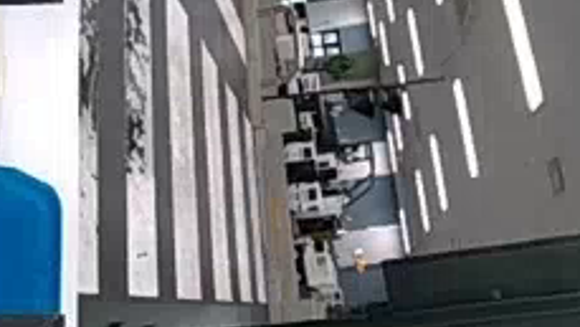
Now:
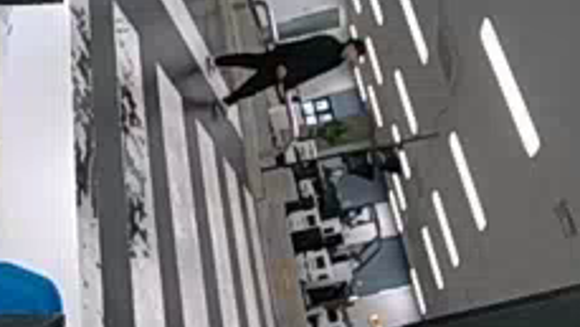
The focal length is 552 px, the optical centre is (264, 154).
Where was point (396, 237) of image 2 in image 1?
[389, 176]
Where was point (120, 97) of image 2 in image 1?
[126, 11]
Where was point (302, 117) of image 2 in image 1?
[309, 49]
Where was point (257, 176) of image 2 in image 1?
[257, 104]
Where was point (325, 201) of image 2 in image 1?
[323, 135]
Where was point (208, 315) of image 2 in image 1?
[198, 234]
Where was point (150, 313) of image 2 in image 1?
[143, 227]
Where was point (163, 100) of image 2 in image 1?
[169, 18]
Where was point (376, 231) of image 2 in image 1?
[370, 169]
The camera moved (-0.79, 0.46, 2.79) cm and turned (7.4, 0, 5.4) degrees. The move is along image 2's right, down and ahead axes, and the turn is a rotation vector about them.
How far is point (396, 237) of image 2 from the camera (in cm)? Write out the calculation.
In image 1: (389, 176)
Lens distortion: small
Corrected for the turn = (389, 176) rotated by (-7.4, 0, -5.4) degrees = (395, 236)
Shift in x = 395 - 396 = -1 px, too small to triangulate
Depth by eye ≈ 825.9 cm
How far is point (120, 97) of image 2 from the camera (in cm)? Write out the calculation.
In image 1: (126, 11)
Lens distortion: small
Corrected for the turn = (126, 11) rotated by (-7.4, 0, -5.4) degrees = (120, 98)
Shift in y = 98 - 97 = 1 px, too small to triangulate
Depth by eye ≈ 314.0 cm
